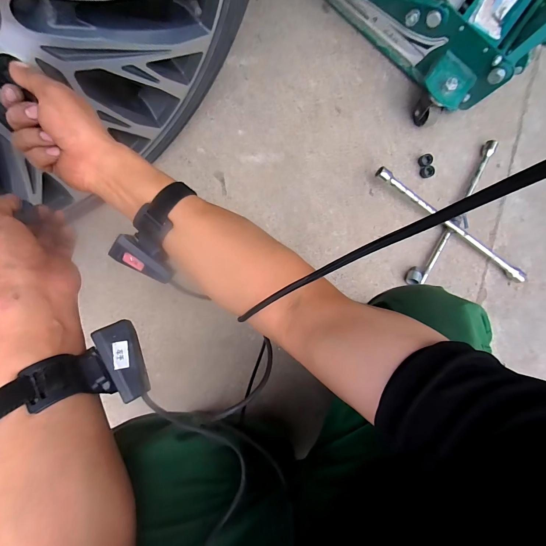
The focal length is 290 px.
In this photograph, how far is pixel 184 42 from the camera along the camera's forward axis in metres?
0.381

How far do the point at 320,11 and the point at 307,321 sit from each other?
70.5 centimetres

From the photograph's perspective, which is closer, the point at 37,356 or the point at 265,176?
the point at 37,356

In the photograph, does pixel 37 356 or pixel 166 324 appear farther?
pixel 166 324

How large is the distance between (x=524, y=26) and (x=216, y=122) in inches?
23.27

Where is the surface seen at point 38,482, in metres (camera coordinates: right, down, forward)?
(-0.155, 0.138, 0.188)

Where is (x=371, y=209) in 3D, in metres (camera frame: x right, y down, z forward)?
(0.223, -0.143, 0.646)

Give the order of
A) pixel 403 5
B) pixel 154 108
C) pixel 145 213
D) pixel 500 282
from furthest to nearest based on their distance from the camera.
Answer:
1. pixel 500 282
2. pixel 403 5
3. pixel 154 108
4. pixel 145 213

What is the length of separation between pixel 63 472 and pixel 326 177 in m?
0.611

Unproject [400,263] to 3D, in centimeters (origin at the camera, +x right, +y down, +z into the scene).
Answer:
(29.5, -2.1, 66.2)

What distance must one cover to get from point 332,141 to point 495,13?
0.342 m

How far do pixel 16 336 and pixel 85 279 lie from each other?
37.4cm

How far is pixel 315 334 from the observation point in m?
0.233

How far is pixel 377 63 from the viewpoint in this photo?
632 millimetres

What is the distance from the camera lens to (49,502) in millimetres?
185

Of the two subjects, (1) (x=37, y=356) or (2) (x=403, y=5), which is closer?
(1) (x=37, y=356)

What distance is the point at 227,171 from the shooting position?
596 millimetres

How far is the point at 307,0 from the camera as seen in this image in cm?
60.4

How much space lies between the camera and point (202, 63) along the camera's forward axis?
0.434 m

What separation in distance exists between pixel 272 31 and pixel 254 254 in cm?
58.7

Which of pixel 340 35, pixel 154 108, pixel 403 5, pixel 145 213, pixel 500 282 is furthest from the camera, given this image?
pixel 500 282

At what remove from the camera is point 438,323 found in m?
0.252

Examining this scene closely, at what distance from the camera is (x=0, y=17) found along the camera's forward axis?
25.3 cm
